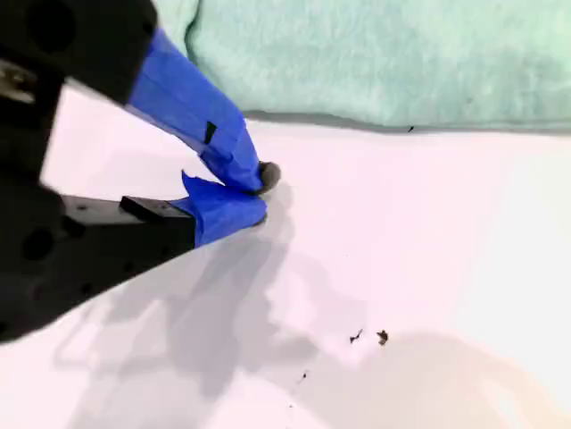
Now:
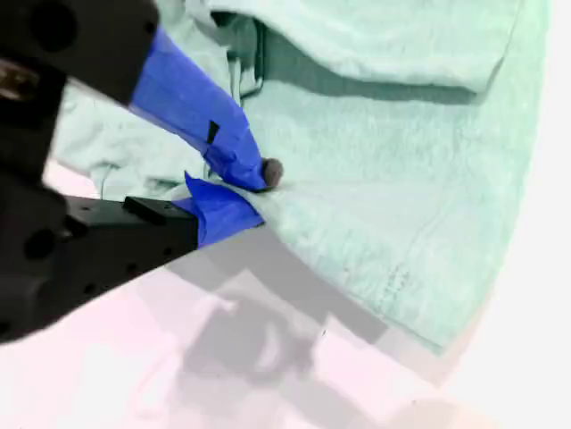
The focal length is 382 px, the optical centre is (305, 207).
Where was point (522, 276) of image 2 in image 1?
out of view
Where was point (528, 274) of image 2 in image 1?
out of view
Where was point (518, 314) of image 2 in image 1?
out of view
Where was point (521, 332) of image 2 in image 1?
out of view
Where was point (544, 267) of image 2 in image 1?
out of view
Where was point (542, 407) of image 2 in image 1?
out of view
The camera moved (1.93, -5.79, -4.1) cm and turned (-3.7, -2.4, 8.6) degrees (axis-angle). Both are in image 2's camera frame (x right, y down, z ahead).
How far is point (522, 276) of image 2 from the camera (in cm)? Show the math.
In image 1: out of view, so can't triangulate
Depth by eye ≈ 13.5 cm
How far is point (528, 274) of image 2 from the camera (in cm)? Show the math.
In image 1: out of view, so can't triangulate
Depth by eye ≈ 13.5 cm
